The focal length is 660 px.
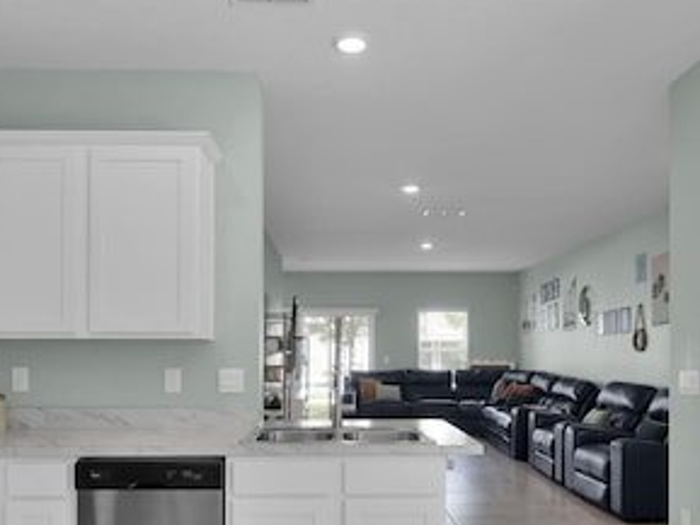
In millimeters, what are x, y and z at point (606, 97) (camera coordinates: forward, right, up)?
(3644, 1360, 848)

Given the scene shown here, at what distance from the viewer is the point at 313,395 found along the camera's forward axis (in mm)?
13095

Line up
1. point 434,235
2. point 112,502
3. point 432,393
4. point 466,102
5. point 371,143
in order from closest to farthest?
point 112,502 → point 466,102 → point 371,143 → point 434,235 → point 432,393

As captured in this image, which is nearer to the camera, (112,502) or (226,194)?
(112,502)

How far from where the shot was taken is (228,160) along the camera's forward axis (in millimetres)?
3344

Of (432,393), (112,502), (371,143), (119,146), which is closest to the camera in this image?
(112,502)

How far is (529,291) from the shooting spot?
10.6 metres

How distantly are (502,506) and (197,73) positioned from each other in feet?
13.2

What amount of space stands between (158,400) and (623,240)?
574 cm

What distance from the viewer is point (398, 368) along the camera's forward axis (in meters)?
10.9

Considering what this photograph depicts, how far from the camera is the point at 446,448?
2584 mm

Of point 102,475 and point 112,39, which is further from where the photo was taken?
point 112,39

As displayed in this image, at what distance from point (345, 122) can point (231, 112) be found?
35.3 inches

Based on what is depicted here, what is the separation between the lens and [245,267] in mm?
3322

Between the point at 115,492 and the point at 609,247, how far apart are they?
6.53 m

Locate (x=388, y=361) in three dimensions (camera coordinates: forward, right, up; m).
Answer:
(10.98, 0.65, -1.71)

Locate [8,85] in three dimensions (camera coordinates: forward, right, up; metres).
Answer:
(3.34, -1.65, 0.83)

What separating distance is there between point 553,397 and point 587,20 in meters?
6.02

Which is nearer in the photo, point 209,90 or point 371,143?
point 209,90

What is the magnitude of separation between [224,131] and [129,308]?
1005 millimetres

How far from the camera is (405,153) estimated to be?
469cm

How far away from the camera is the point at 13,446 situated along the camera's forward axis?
2571 mm

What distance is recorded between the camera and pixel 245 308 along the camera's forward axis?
3286 millimetres
